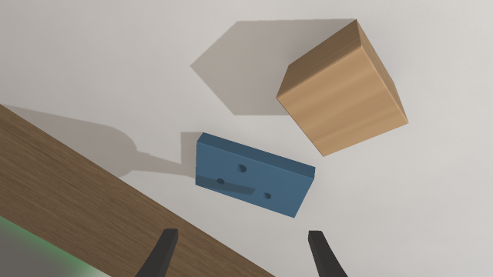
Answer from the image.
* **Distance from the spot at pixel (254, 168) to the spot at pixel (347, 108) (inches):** 2.9
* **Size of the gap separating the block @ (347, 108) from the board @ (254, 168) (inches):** 1.4
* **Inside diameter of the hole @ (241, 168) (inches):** 0.3
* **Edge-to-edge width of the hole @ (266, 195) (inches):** 0.2
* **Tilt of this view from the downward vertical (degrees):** 41
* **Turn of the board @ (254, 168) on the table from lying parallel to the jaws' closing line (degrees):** 8
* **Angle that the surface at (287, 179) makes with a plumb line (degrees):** 90
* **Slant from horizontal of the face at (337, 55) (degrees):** 89
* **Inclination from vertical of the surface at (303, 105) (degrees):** 90
